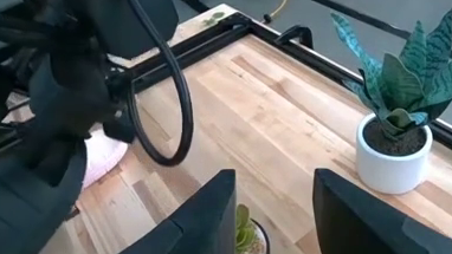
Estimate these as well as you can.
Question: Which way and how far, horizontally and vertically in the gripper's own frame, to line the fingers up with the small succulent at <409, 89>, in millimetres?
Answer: 179 millimetres to the right and 67 millimetres down

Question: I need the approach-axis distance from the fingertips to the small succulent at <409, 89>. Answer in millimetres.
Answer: 326 millimetres

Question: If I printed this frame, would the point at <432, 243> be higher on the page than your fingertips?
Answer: no

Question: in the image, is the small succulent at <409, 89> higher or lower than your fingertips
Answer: higher

